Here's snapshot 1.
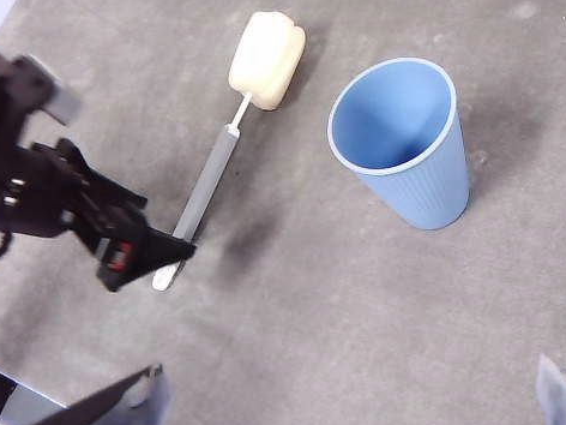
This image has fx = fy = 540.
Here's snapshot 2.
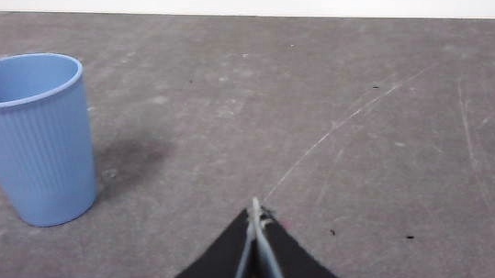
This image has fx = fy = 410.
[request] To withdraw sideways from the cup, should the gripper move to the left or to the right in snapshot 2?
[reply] right
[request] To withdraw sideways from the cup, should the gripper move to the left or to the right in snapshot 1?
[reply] left
